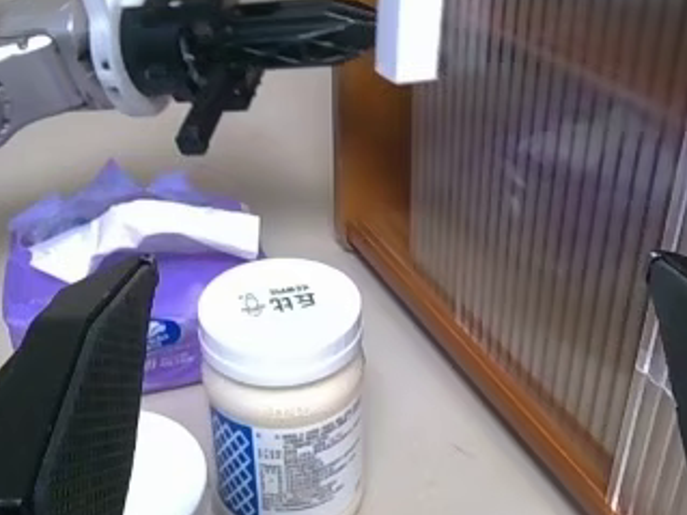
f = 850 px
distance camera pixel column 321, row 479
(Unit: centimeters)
Pixel column 321, row 479 sits about 27.0 cm away.
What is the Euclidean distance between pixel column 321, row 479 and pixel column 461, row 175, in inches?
About 5.0 in.
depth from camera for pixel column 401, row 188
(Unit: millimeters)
421 mm.
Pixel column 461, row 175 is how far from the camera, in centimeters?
Maybe 32.5 cm.
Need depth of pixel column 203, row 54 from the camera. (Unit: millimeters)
Looks like 353 mm.
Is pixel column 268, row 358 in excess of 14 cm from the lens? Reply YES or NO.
YES
